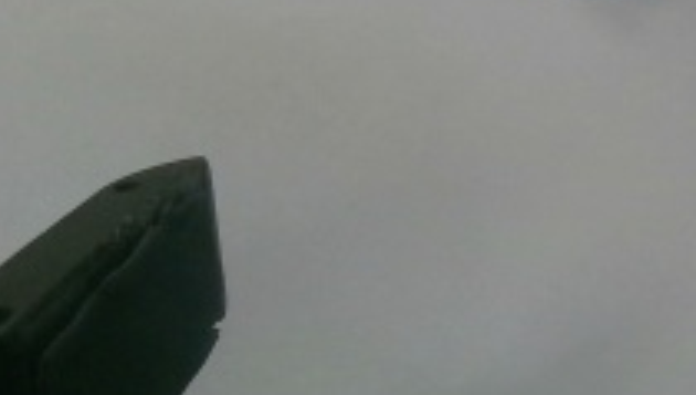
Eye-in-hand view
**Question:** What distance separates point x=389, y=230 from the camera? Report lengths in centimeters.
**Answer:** about 18.3 cm

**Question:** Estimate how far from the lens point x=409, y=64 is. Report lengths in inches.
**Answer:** about 8.9 in

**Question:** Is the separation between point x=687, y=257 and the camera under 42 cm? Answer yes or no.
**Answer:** yes

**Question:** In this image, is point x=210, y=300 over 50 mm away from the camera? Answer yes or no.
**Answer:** yes

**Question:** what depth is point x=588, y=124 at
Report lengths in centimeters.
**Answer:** about 20.5 cm

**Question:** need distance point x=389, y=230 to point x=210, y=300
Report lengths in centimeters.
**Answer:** about 9.6 cm

